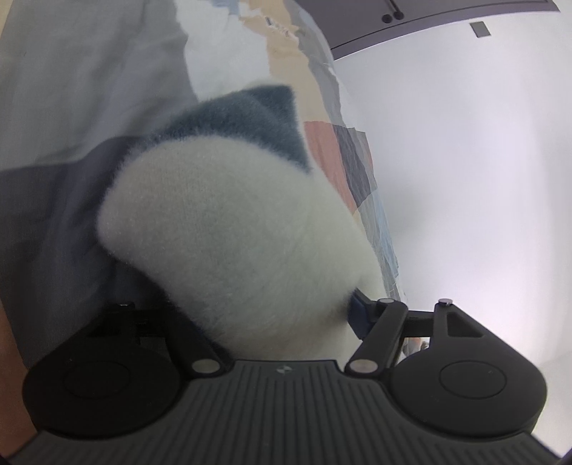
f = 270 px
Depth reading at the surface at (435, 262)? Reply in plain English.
About 118.4 centimeters.
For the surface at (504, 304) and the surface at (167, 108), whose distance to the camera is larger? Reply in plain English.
It would be the surface at (504, 304).
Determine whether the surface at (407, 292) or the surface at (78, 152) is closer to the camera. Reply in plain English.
Pretty sure it's the surface at (78, 152).
